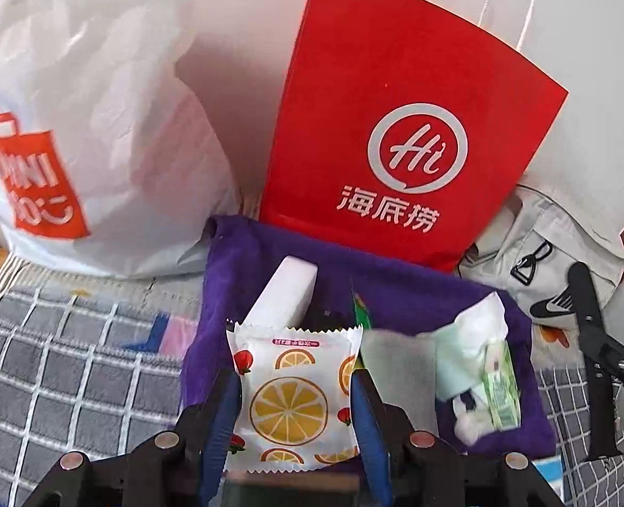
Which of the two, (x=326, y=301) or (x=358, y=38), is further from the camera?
(x=326, y=301)

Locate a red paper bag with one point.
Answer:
(409, 122)

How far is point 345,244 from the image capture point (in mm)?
330

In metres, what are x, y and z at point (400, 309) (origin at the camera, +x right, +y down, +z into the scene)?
(0.093, 0.057, 0.331)

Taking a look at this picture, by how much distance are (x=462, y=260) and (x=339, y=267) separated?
200mm

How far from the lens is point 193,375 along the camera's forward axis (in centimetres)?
19.8

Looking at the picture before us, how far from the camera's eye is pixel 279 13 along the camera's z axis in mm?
257

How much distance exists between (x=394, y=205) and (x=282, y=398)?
0.223 m

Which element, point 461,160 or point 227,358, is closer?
point 227,358

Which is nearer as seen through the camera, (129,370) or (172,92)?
(172,92)

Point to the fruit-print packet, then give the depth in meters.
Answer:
[290, 405], 0.112 meters

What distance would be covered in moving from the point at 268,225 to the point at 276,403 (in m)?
0.218

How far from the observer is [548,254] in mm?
331

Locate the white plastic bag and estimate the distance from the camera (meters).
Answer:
[85,101], 0.128 meters

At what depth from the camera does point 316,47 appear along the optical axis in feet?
0.644

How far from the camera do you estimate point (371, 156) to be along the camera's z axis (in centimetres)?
25.9

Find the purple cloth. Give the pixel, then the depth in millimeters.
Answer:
[377, 287], 334 millimeters

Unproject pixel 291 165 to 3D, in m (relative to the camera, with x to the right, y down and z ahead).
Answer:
(-0.017, -0.075, 0.272)

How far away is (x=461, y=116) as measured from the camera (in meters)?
0.226

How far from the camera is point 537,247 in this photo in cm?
33.3

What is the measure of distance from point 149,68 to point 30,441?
0.880 feet
